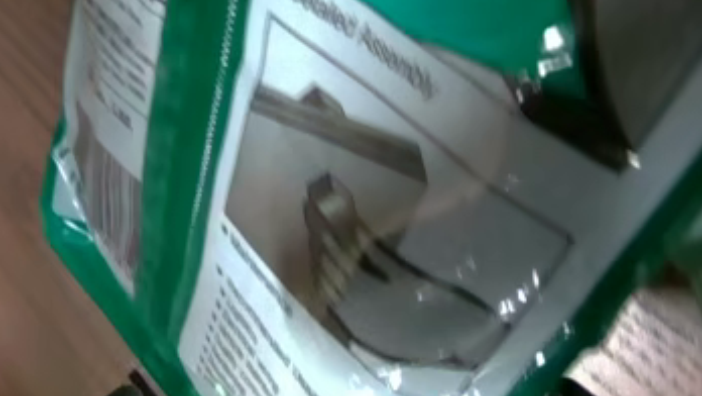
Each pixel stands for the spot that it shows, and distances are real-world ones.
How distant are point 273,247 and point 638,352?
0.064 metres

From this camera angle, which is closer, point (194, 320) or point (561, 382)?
point (561, 382)

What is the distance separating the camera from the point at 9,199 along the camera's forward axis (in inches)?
8.76

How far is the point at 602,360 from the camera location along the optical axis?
116 mm

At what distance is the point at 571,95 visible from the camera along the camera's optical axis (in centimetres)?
6.5

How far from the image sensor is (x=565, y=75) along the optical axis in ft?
0.213

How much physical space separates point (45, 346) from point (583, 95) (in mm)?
243

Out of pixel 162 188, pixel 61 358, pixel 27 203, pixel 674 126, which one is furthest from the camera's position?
pixel 61 358

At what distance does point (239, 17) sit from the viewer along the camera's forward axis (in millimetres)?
96

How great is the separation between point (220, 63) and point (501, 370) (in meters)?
0.061

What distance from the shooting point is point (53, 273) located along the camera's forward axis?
223mm

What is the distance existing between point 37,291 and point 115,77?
141mm

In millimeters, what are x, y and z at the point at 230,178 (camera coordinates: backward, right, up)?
(-109, -20, 3)

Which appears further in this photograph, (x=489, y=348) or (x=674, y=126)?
(x=489, y=348)

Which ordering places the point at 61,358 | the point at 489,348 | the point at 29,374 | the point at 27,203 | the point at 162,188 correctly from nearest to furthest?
the point at 489,348 → the point at 162,188 → the point at 27,203 → the point at 61,358 → the point at 29,374

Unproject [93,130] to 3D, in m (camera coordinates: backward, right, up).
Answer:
(-0.141, -0.056, 0.015)

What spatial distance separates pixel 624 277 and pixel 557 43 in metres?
0.026

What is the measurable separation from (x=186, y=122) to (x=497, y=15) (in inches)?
2.51

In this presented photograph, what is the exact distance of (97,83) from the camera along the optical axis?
0.438ft

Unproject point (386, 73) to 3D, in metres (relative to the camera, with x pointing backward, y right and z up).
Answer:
(-0.079, 0.004, 0.015)

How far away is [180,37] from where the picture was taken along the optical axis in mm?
108

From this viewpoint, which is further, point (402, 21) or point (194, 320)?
point (194, 320)

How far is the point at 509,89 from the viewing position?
6.9cm
